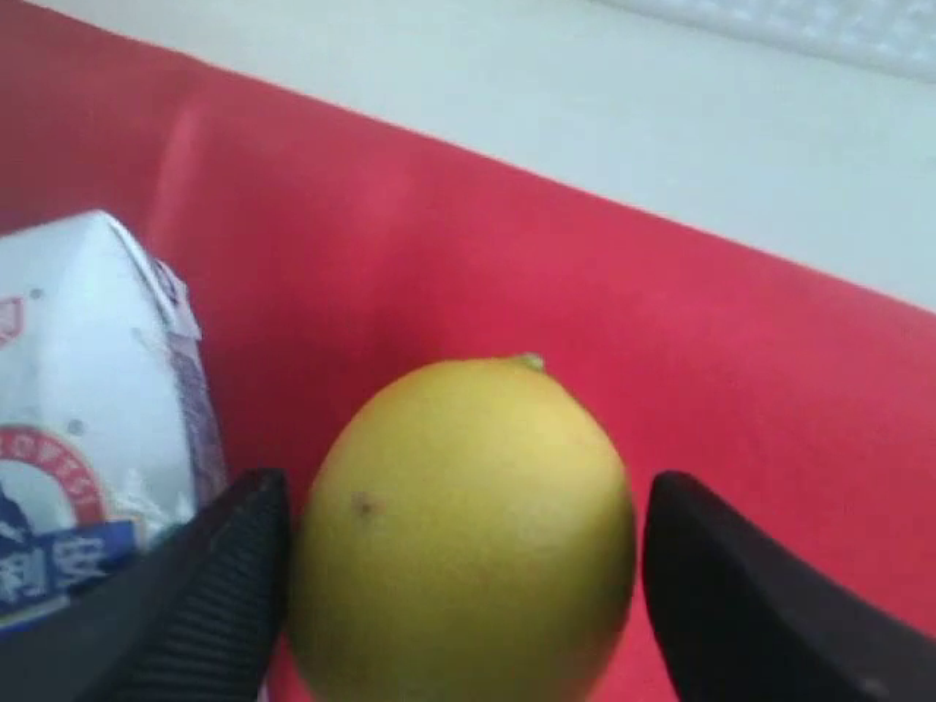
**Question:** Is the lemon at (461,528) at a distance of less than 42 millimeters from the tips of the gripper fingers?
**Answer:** Yes

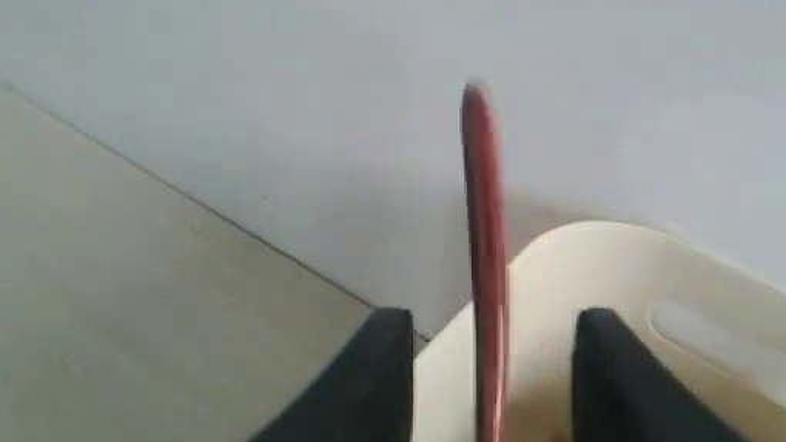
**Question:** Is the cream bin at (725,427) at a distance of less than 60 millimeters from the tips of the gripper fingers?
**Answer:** Yes

